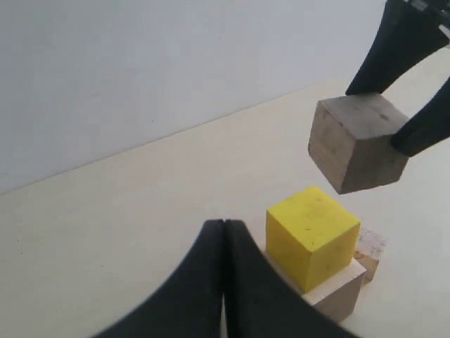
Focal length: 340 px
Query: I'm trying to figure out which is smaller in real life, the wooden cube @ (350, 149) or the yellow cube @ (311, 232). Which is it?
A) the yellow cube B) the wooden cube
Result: B)
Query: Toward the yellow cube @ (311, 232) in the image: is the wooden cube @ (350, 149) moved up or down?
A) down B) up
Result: A)
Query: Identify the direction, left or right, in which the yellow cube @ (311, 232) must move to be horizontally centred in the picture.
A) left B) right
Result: A)
